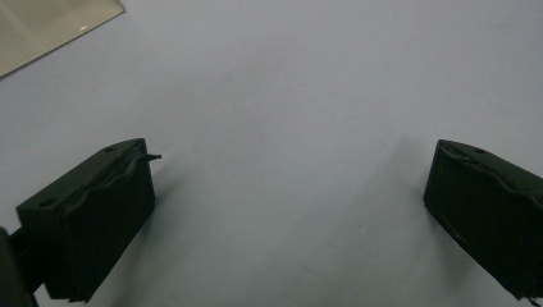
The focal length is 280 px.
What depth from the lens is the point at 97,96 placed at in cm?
11.3

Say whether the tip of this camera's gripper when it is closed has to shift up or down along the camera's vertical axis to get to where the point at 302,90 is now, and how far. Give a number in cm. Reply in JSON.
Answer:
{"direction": "up", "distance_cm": 2.1}

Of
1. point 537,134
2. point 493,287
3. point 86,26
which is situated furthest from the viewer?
point 86,26

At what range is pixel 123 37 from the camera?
0.125 metres

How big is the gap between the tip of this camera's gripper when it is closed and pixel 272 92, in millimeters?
21

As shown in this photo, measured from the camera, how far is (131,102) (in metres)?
0.111

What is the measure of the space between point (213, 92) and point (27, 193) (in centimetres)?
7.5

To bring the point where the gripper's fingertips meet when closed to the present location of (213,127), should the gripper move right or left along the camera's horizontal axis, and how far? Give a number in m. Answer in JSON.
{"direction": "left", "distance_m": 0.027}

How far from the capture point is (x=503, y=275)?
0.063 metres

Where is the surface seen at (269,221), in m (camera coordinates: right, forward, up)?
(-0.001, 0.093, -0.023)

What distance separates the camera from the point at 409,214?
0.094m

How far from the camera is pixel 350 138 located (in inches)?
4.14

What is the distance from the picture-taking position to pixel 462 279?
8.6 cm

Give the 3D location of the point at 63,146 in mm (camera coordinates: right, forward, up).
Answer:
(-78, 104, 3)

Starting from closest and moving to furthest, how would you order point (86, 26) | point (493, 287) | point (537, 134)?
point (493, 287) → point (537, 134) → point (86, 26)

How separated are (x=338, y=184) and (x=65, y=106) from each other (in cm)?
11.1

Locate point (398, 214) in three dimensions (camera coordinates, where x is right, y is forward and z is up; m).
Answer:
(0.043, 0.094, -0.021)

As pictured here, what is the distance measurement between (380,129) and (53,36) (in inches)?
5.85

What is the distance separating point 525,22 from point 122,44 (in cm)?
18.6

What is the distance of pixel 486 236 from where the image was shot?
0.217ft

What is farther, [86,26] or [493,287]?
[86,26]

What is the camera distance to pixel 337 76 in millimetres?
116

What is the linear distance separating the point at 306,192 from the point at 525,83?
0.344ft

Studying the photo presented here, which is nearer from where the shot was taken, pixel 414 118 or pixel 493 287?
pixel 493 287

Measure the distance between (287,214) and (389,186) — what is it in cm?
3.8

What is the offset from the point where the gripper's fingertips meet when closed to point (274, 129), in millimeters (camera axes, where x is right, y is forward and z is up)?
(-4, -1, 4)
